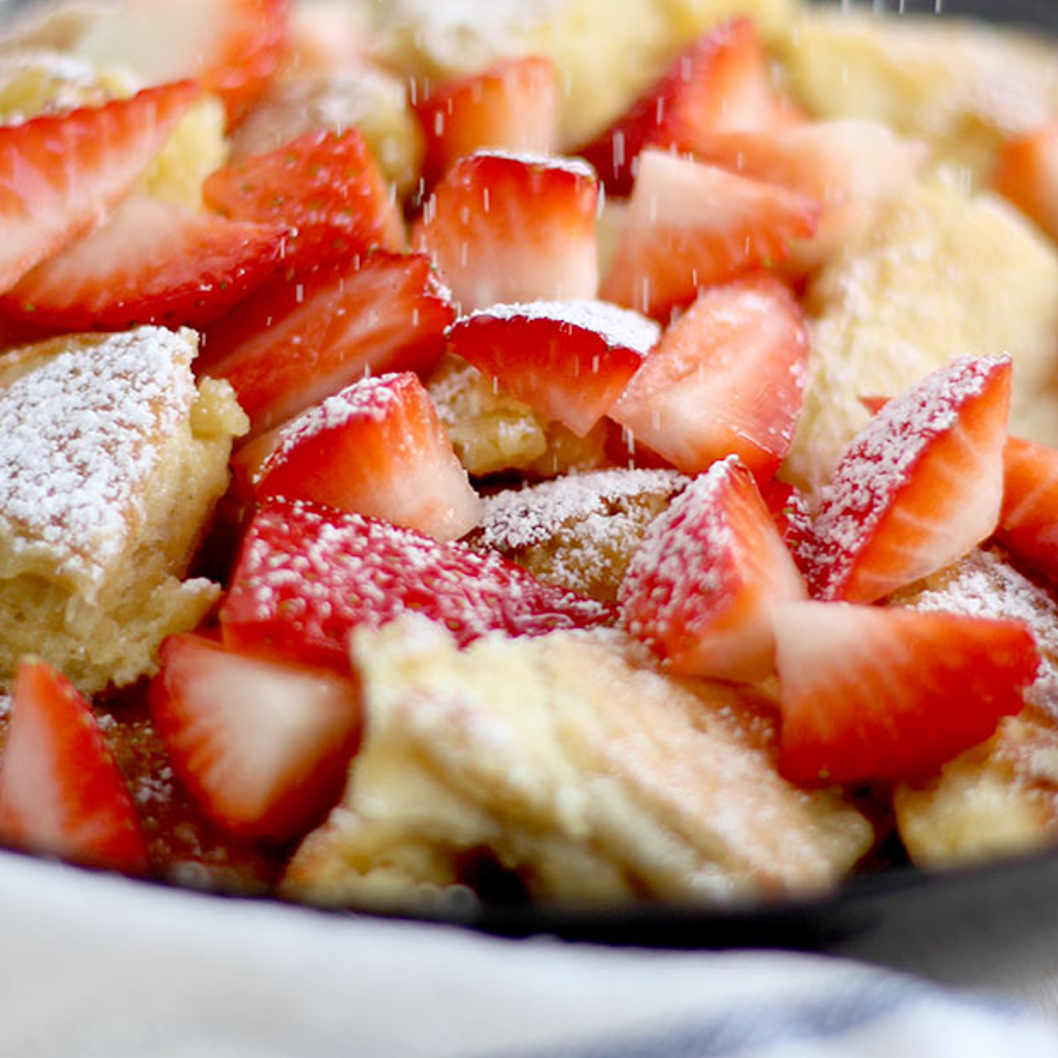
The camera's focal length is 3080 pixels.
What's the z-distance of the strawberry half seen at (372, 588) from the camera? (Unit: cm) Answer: 27.9
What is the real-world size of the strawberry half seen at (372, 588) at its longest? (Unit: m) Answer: 0.034
